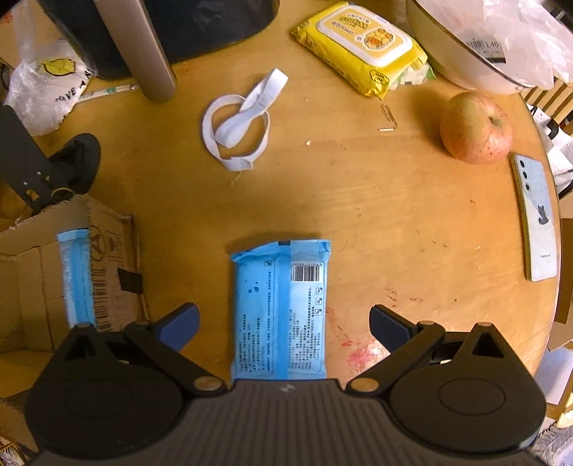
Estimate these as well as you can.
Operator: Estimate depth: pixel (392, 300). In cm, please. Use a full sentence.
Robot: The depth of pixel (392, 300) is 21.8 cm.
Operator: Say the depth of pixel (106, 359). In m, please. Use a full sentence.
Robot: The distance between the lens and pixel (106, 359) is 0.056 m.
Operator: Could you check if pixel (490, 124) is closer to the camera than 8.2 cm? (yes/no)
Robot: No.
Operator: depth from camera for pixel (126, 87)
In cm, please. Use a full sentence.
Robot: The distance from the camera to pixel (126, 87) is 24.5 cm.
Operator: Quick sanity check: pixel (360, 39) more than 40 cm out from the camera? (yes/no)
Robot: No.
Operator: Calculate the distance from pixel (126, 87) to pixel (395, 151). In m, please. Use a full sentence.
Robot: The estimated distance from pixel (395, 151) to pixel (126, 87) is 0.313 m.
